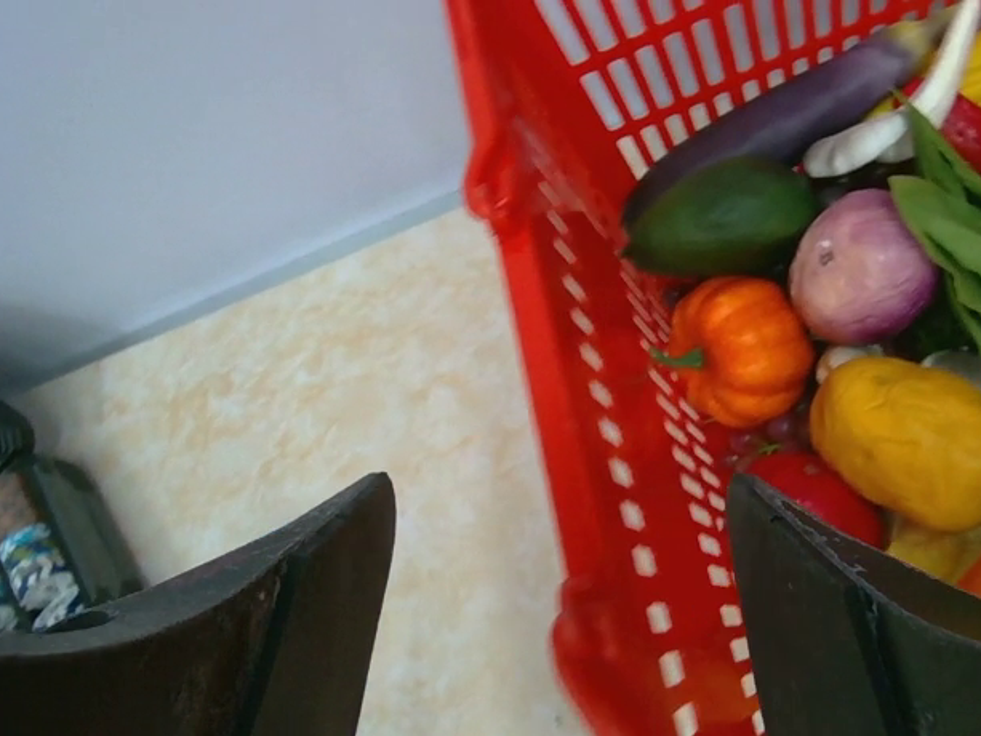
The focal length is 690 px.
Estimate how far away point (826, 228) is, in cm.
33.1
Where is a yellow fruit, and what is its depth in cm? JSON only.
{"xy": [911, 436], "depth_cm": 27.7}
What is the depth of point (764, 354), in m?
0.347
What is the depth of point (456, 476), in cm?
49.7
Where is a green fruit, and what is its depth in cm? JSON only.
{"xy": [722, 224], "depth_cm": 34.3}
